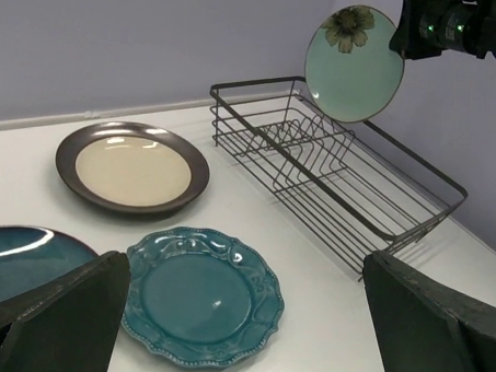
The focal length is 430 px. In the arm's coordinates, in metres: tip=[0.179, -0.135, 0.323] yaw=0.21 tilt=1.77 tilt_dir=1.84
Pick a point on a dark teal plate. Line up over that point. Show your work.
Dark teal plate: at (205, 305)
Going straight down, the gripper lands: below the picture
Gap right in the picture ≈ 0.021 m
Gap up in the picture ≈ 0.216 m
Picture right, in the arm's axes = (cos(yaw), sin(yaw)) = (cos(0.21), sin(0.21)) = (0.978, 0.208)
Picture up, in the arm's axes = (-sin(yaw), cos(yaw)) = (-0.208, 0.978)
Move = gap right × picture right + gap up × picture up = 0.021 × (0.978, 0.208) + 0.216 × (-0.208, 0.978) = (-0.024, 0.216) m
New position = tip + move = (0.179, -0.135) + (-0.024, 0.216) = (0.155, 0.081) m
Distance to move = √((-0.024)² + 0.216²) = 0.217 m
Lined up before the move (within 0.02 m)? 0.217 ≥ 0.02, so no
